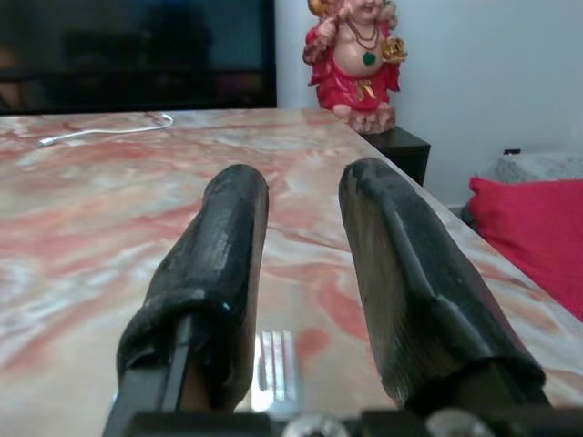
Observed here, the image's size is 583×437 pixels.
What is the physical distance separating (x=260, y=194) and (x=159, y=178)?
14.78 inches

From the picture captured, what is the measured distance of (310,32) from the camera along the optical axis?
109.8 cm

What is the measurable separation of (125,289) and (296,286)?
0.391 ft

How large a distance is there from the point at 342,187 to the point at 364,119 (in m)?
1.091

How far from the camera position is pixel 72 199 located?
38.2cm

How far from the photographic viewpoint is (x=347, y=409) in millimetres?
179

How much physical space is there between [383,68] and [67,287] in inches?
43.75

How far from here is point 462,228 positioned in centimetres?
34.5

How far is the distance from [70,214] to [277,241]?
0.675ft

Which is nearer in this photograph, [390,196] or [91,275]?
[390,196]

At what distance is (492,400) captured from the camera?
6.2cm

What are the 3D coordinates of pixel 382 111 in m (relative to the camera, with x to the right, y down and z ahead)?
(0.287, -0.323, 1.157)

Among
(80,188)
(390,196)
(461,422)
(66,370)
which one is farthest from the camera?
(80,188)

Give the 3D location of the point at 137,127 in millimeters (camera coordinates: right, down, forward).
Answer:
(-268, -150, 641)

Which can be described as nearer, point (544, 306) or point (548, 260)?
point (544, 306)

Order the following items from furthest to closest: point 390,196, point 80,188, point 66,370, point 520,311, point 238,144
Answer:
point 238,144
point 80,188
point 520,311
point 66,370
point 390,196

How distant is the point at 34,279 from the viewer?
0.871ft

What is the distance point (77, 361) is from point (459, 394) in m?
0.204

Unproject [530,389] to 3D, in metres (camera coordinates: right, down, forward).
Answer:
(0.040, 0.029, 0.061)

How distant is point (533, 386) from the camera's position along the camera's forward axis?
6.2 cm

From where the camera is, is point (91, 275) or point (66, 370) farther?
point (91, 275)

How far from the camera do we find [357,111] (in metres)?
1.132

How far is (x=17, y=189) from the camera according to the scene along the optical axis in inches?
16.01
